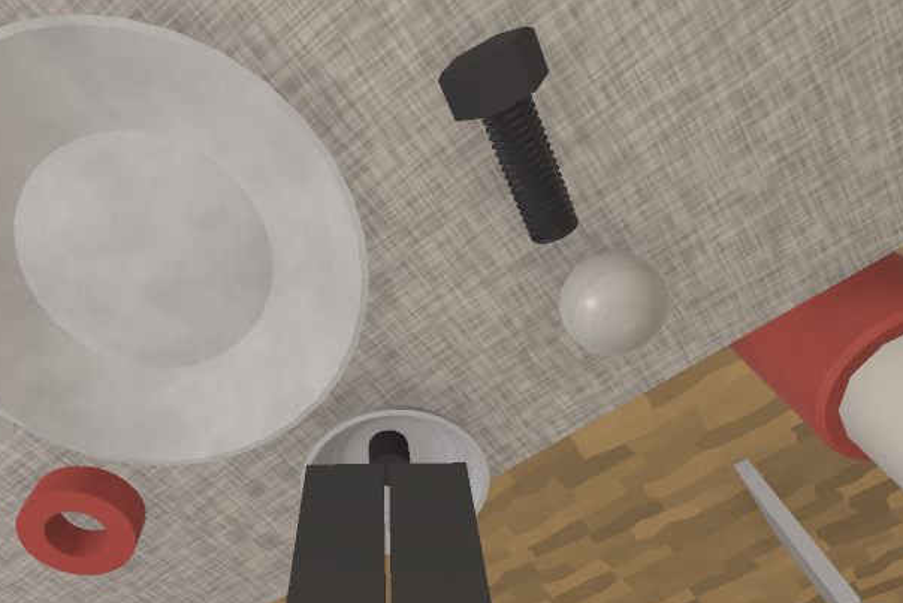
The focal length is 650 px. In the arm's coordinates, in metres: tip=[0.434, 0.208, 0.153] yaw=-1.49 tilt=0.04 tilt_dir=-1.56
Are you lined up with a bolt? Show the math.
Bolt: at (513, 124)
Going straight down, the gripper lands at: (367, 212)
Error right in the picture: about 0.052 m
Error up in the picture: about 0.038 m
Picture right, in the arm's axes = (cos(yaw), sin(yaw)) = (cos(-1.49), sin(-1.49)) = (0.081, -0.997)
Picture up, in the arm's axes = (-sin(yaw), cos(yaw)) = (0.997, 0.081)
Move = error right * picture right + error up * picture up = 0.052 * (0.081, -0.997) + 0.038 * (0.997, 0.081) = (0.042, -0.049) m
Goal = tip + move = (0.434, 0.208) + (0.042, -0.049) = (0.476, 0.159) m
Length of the move = sqrt(0.042^2 + (-0.049)^2) = 0.065 m
Lined up (within 0.02 m)? 0.065 >= 0.02, so no
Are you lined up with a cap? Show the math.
Cap: at (389, 451)
Going straight down, the gripper lands at: (367, 212)
Error right in the picture: about 0.007 m
Error up in the picture: about -0.109 m
Picture right, in the arm's axes = (cos(yaw), sin(yaw)) = (cos(-1.49), sin(-1.49)) = (0.081, -0.997)
Picture up, in the arm's axes = (-sin(yaw), cos(yaw)) = (0.997, 0.081)
Move = error right * picture right + error up * picture up = 0.007 * (0.081, -0.997) + (-0.109) * (0.997, 0.081) = (-0.108, -0.016) m
Goal = tip + move = (0.434, 0.208) + (-0.108, -0.016) = (0.326, 0.192) m
Length of the move = sqrt((-0.108)^2 + (-0.016)^2) = 0.109 m
Lined up (within 0.02 m)? 0.109 >= 0.02, so no
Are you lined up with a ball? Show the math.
Ball: at (615, 302)
Going straight down, the gripper lands at: (367, 212)
Error right in the picture: about 0.093 m
Error up in the picture: about -0.026 m
Picture right, in the arm's axes = (cos(yaw), sin(yaw)) = (cos(-1.49), sin(-1.49)) = (0.081, -0.997)
Picture up, in the arm's axes = (-sin(yaw), cos(yaw)) = (0.997, 0.081)
Move = error right * picture right + error up * picture up = 0.093 * (0.081, -0.997) + (-0.026) * (0.997, 0.081) = (-0.018, -0.095) m
Goal = tip + move = (0.434, 0.208) + (-0.018, -0.095) = (0.416, 0.113) m
Length of the move = sqrt((-0.018)^2 + (-0.095)^2) = 0.097 m
Lined up (within 0.02 m)? 0.097 >= 0.02, so no
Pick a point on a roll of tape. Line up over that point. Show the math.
Roll of tape: at (72, 539)
Going straight down, the gripper lands at: (367, 212)
Error right in the picture: about -0.161 m
Error up in the picture: about -0.170 m
Picture right, in the arm's axes = (cos(yaw), sin(yaw)) = (cos(-1.49), sin(-1.49)) = (0.081, -0.997)
Picture up, in the arm's axes = (-sin(yaw), cos(yaw)) = (0.997, 0.081)
Move = error right * picture right + error up * picture up = -0.161 * (0.081, -0.997) + (-0.170) * (0.997, 0.081) = (-0.183, 0.147) m
Goal = tip + move = (0.434, 0.208) + (-0.183, 0.147) = (0.251, 0.355) m
Length of the move = sqrt((-0.183)^2 + 0.147^2) = 0.235 m
Already lined up (within 0.02 m)? 0.235 >= 0.02, so no
